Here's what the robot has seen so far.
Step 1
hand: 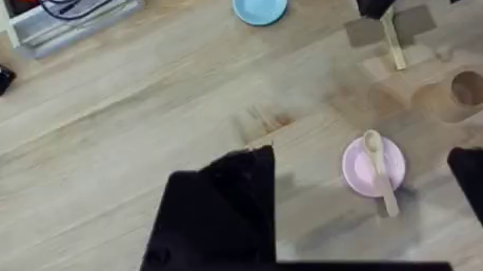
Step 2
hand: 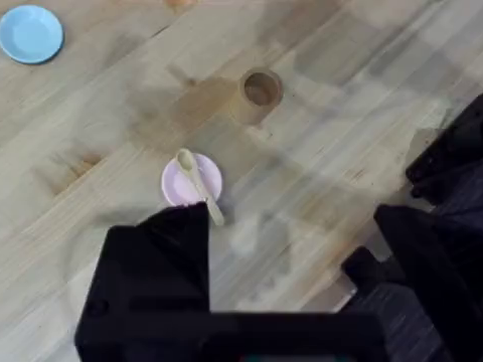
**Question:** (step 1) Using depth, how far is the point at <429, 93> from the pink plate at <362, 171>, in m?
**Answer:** ~0.141 m.

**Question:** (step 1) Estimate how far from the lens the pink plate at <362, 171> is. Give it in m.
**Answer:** ~0.482 m.

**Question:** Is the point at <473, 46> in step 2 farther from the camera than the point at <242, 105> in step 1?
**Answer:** Yep.

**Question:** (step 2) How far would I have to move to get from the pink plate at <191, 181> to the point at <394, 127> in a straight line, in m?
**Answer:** ~0.316 m.

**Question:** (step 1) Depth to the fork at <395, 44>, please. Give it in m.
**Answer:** ~0.510 m.

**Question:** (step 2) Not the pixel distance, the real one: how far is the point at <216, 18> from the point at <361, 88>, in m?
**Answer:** ~0.234 m.

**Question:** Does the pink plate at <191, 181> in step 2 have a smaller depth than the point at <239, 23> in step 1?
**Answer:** Yep.

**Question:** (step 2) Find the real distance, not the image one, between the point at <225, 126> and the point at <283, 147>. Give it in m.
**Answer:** ~0.086 m.

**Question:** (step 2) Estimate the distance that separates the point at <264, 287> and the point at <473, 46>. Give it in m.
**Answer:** ~0.511 m.

